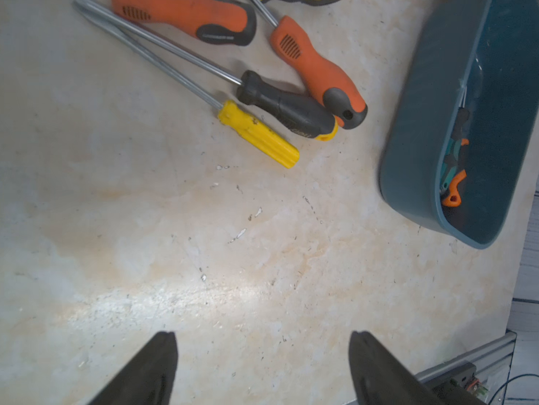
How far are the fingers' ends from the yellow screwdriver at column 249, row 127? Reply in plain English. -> The distance separating the yellow screwdriver at column 249, row 127 from the fingertips is 0.123 m.
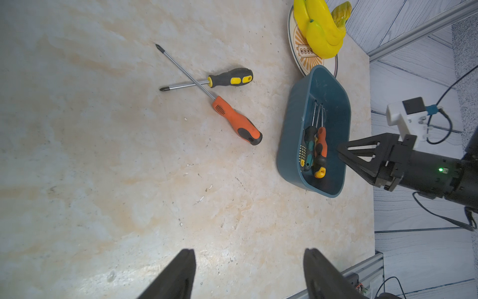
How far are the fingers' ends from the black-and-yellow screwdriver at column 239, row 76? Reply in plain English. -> The distance separating the black-and-yellow screwdriver at column 239, row 76 from the fingertips is 0.255 m.
